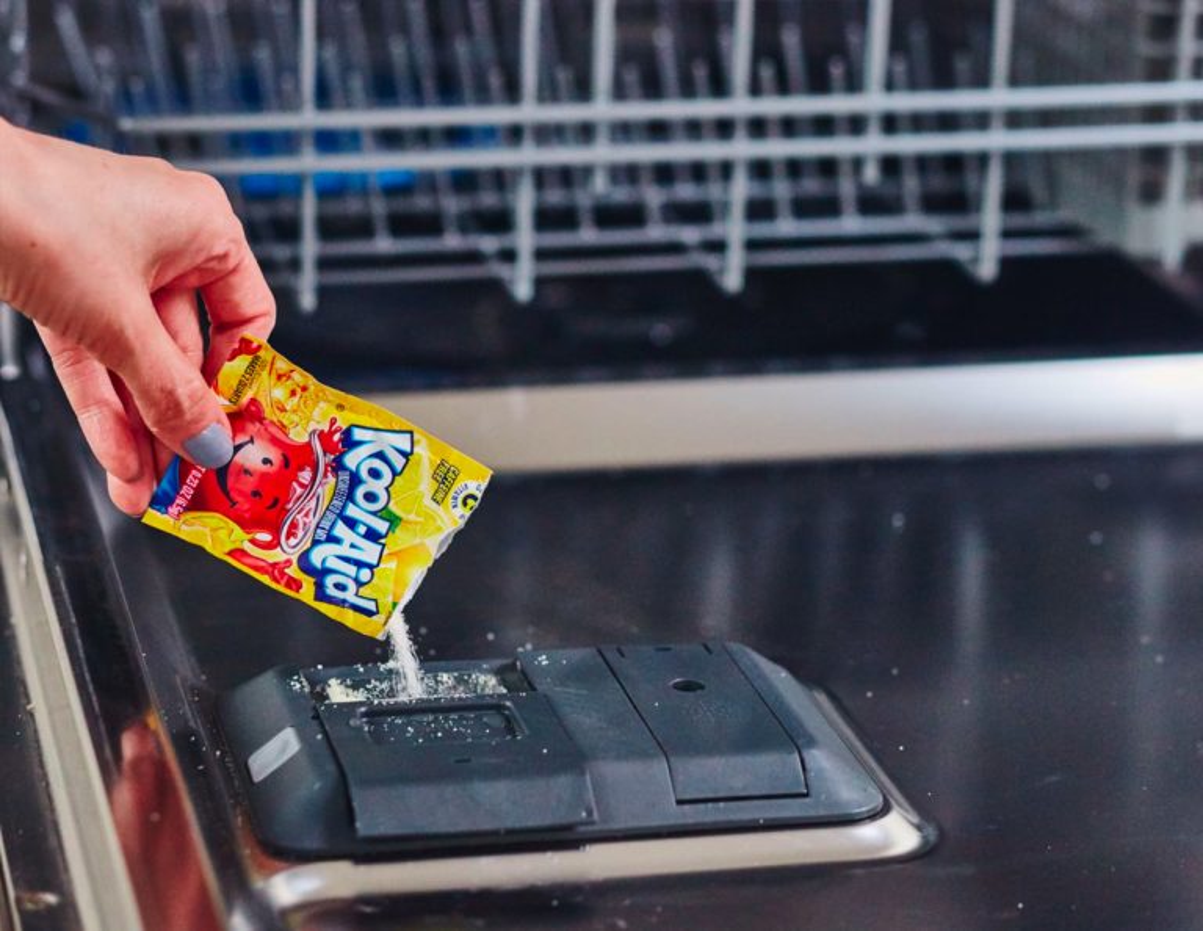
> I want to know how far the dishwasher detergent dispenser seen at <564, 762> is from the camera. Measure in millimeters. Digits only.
1021
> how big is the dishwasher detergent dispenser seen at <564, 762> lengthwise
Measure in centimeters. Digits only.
22.5
